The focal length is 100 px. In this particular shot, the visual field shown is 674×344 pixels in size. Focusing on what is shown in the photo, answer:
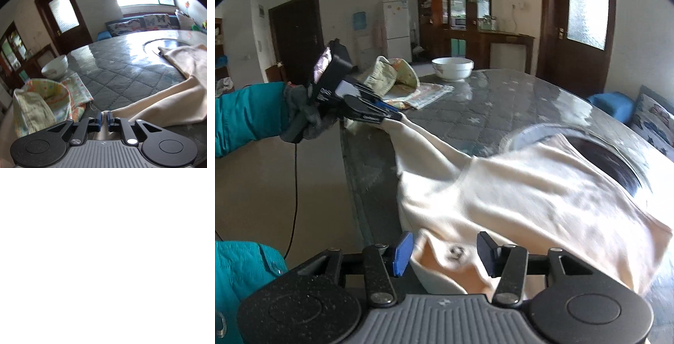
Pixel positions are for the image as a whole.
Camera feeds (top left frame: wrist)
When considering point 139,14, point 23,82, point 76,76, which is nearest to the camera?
point 76,76

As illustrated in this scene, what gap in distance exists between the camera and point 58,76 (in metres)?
0.35

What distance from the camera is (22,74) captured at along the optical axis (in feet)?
8.85

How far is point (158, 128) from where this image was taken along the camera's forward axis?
0.238ft

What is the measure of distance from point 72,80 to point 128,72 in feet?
0.61

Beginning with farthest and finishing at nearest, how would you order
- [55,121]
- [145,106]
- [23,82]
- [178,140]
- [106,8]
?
[23,82], [106,8], [55,121], [145,106], [178,140]

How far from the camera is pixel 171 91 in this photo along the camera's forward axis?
15.4 cm

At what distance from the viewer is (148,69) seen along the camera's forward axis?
0.796 feet

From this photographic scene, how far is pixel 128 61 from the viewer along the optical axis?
302 mm

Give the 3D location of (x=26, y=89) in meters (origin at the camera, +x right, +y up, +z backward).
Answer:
(-0.207, 0.001, -0.196)

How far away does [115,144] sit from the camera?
2.44 inches

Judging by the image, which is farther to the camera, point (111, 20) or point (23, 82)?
point (23, 82)

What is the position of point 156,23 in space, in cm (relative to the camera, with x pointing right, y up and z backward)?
(101.5, 129.4, -129.7)

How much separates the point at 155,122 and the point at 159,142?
0.08 m

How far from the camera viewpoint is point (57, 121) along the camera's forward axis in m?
0.18

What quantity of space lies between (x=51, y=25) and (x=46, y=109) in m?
2.39

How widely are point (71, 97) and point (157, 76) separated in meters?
0.23

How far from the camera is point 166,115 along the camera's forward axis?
0.12 metres

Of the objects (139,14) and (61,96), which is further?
(139,14)

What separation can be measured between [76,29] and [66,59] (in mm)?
1926

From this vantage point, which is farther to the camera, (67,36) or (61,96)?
(67,36)

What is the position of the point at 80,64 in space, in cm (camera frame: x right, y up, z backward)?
(-10.7, 11.8, -41.1)

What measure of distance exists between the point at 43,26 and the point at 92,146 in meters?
2.43
